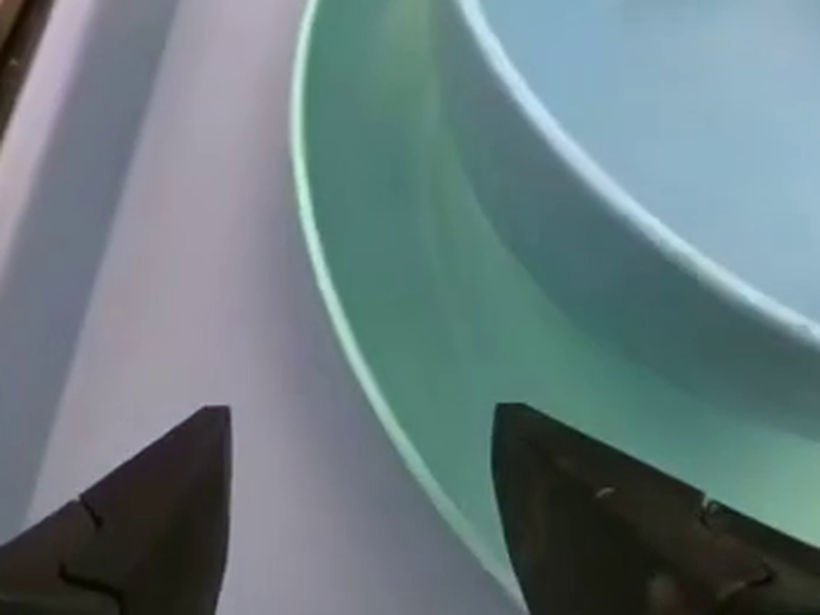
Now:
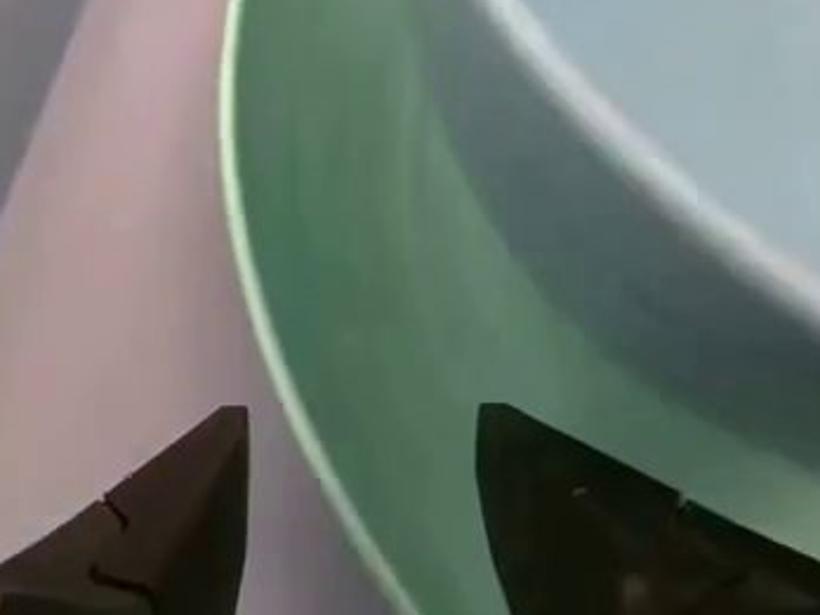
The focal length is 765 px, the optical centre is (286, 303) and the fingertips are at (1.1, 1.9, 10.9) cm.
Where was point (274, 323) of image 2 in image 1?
[342, 305]
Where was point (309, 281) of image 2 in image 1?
[375, 286]
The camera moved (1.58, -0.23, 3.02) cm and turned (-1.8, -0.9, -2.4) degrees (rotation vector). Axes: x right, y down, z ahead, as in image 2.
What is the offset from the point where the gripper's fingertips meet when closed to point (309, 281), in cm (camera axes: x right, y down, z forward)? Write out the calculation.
Match in image 1: (375, 286)
Lens distortion: small
With the camera's turn undone = (375, 286) rotated by (1.8, 0.9, 2.4) degrees = (388, 266)
Shift in x = 388 - 309 = 79 px
Pixels from centre = 388 - 286 = 102 px
Depth = (focal length * move right - pixels from centre * move ahead) / shift = (765 * 1.58 - 102 * 3.02) / 79 = (1208.7 - 308.04) / 79 = 900.66 / 79 = 11.4 cm
Right of the camera = (x - centre x) * depth / focal length = (309 - 286) * 11.4 / 765 = 0.3 cm
Down from the camera = (y - centre y) * depth / focal length = (281 - 303) * 11.4 / 765 = -0.3 cm
From the fingertips = (right, down, depth) - fingertips = (0.3, -0.3, 11.4) - (1.1, 1.9, 10.9) = (-0.8, -2.2, 0.5) cm
Would closing now pinch that exact spot? no
